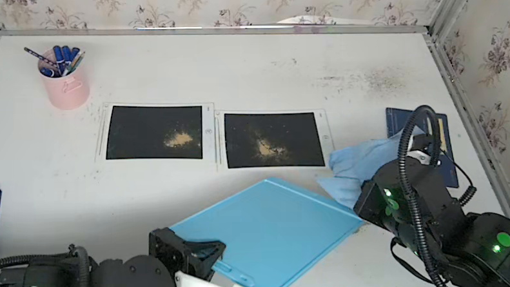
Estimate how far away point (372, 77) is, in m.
1.147
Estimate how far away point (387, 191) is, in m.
0.551
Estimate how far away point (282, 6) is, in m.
1.251
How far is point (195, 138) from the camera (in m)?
1.023
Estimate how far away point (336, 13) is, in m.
1.264
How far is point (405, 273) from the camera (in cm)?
60.4
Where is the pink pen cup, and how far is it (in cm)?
(69, 91), 101.9 cm
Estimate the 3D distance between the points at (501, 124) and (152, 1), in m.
0.867
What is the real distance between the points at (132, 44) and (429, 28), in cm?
80.3
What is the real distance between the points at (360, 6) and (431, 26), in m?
0.205
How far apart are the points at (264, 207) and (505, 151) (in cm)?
63.8
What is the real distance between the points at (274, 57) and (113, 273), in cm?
82.4
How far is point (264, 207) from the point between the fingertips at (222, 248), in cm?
14.2
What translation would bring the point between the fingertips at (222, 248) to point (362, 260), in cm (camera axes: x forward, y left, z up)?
-1.6, -18.2, -1.0
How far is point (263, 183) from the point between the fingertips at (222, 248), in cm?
22.2
